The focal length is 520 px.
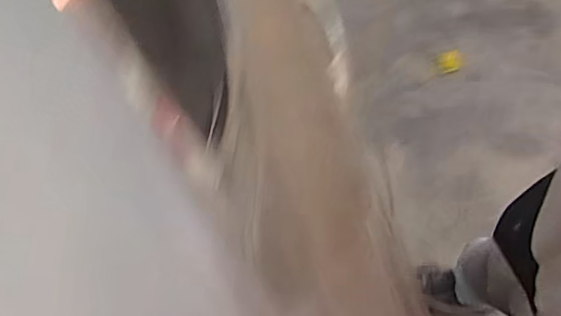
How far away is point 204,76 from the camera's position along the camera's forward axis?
491mm

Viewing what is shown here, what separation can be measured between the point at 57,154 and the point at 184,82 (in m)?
0.17

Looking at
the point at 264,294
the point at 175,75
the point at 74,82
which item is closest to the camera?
the point at 74,82

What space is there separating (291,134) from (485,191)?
1186 mm

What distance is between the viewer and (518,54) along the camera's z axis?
170.8 cm

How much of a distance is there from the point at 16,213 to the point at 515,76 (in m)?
1.70

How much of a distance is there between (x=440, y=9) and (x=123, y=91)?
1580 millimetres

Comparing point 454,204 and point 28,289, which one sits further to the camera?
point 454,204

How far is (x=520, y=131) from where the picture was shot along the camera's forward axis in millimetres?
1632

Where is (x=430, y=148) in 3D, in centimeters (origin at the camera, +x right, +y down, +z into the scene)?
(46.3, -3.1, 159.0)

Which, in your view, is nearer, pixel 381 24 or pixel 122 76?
pixel 122 76

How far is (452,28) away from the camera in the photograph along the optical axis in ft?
5.65

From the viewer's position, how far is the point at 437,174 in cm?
157.7

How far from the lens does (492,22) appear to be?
174.1cm

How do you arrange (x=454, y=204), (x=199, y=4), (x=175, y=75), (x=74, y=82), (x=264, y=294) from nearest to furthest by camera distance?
(x=74, y=82)
(x=264, y=294)
(x=175, y=75)
(x=199, y=4)
(x=454, y=204)

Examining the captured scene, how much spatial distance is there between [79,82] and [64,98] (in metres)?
0.01

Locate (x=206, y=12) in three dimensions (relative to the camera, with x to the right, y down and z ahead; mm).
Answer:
(-77, -152, 541)

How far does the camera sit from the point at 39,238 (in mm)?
287

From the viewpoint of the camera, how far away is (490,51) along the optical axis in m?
1.71

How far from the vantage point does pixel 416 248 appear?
154.3 cm

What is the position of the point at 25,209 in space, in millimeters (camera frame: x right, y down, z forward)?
(-143, 29, 290)

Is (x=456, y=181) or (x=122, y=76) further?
(x=456, y=181)

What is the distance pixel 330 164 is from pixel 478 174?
113.3cm
